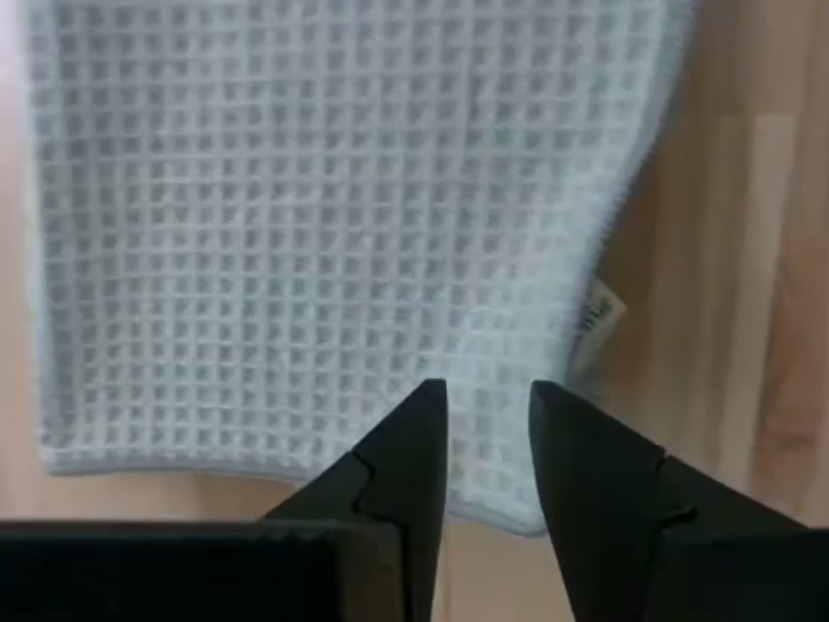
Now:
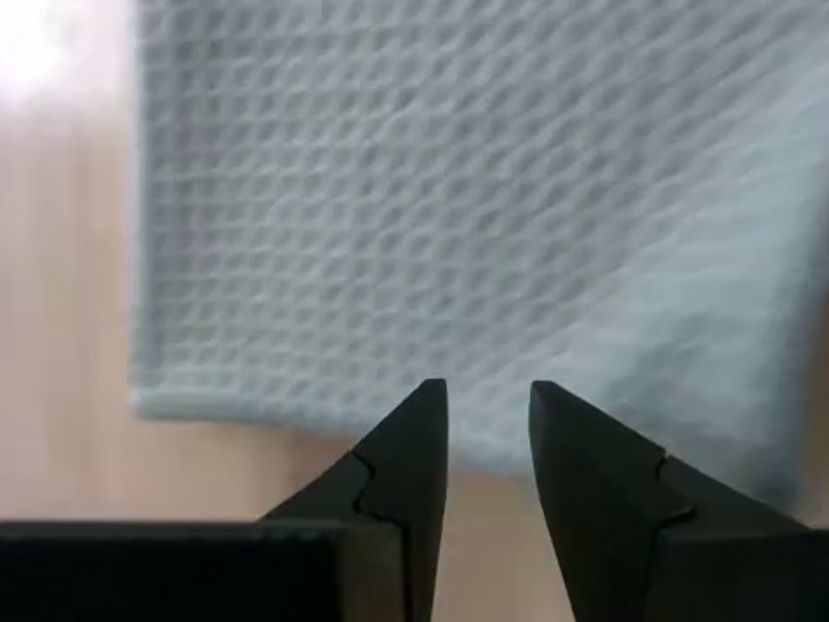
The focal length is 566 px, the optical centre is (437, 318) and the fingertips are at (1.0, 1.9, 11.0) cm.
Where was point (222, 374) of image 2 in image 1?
[130, 429]
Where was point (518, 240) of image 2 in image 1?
[376, 305]
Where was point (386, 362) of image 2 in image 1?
[277, 409]
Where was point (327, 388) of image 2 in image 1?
[228, 434]
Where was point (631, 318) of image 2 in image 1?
[467, 366]
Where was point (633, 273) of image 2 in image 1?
[467, 330]
